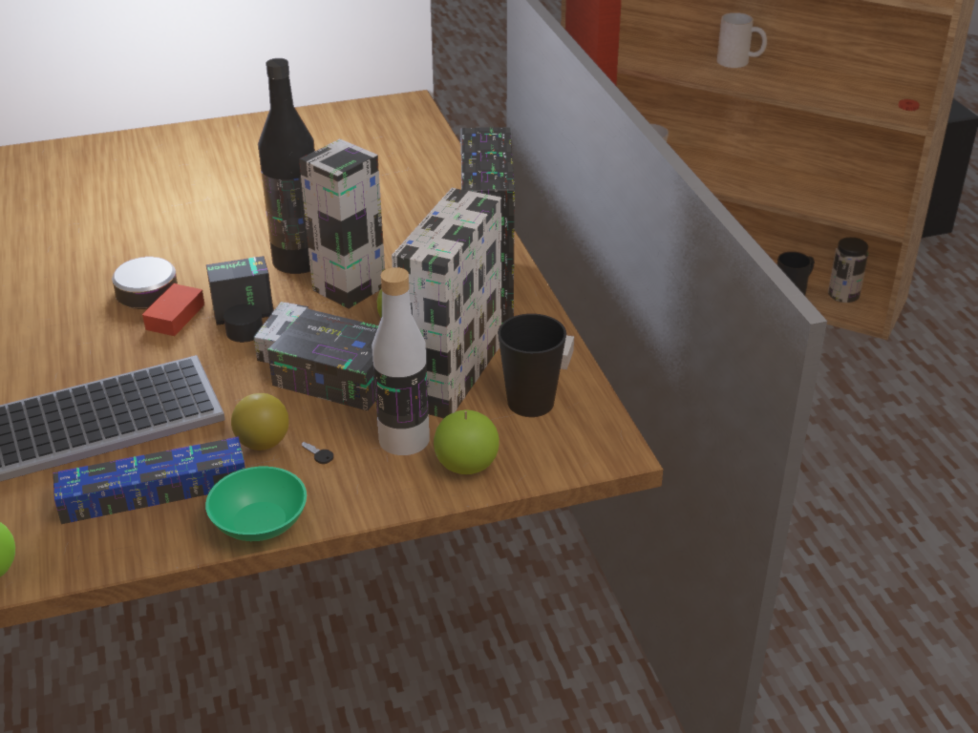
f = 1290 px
distance from the cup at (531, 369) to the box at (326, 359) is roughly 25cm
In camera coordinates, the box at (326, 359) has a depth of 156cm.
The camera sees the block at (174, 309) at a depth of 171cm.
In the real scene, point (82, 398) and point (961, 325) are separated by 210cm, point to point.
